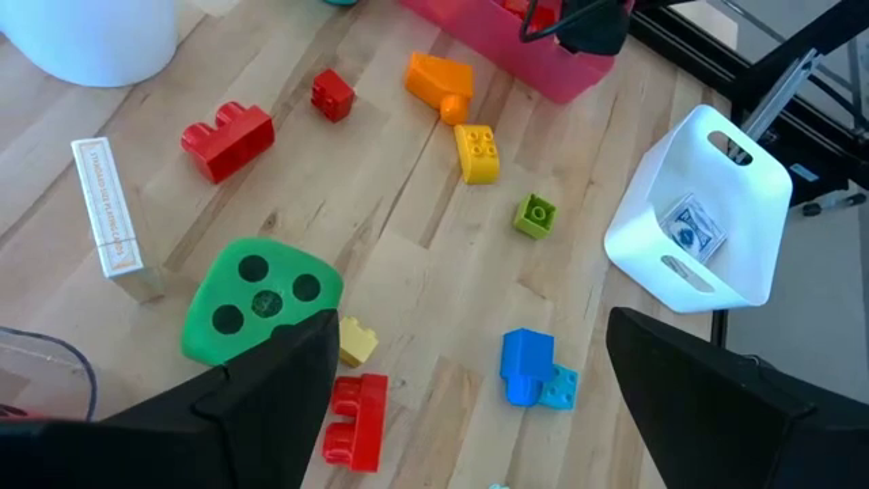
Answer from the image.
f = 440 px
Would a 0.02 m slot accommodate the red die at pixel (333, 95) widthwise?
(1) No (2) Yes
1
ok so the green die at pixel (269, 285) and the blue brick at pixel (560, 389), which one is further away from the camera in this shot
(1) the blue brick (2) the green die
1
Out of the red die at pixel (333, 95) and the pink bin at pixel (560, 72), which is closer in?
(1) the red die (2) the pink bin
1
